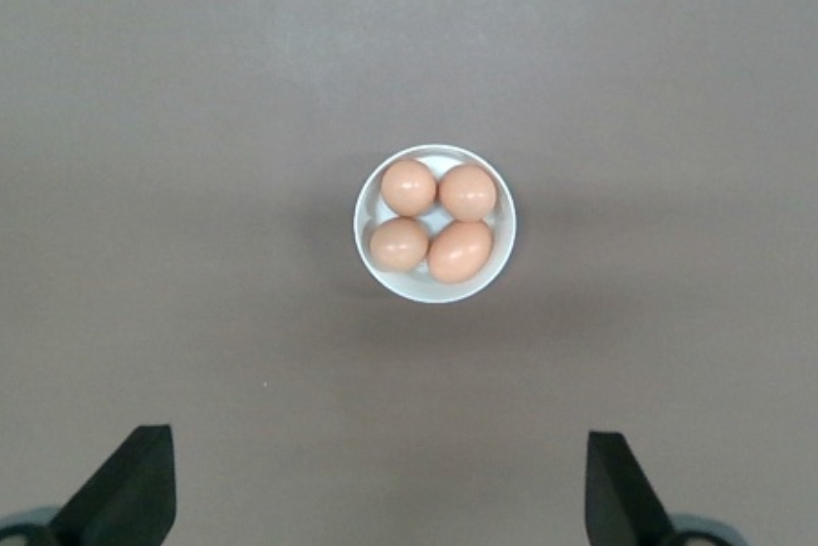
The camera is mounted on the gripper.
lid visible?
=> No.
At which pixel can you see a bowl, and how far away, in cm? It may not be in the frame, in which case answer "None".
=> [432, 224], 53.3 centimetres
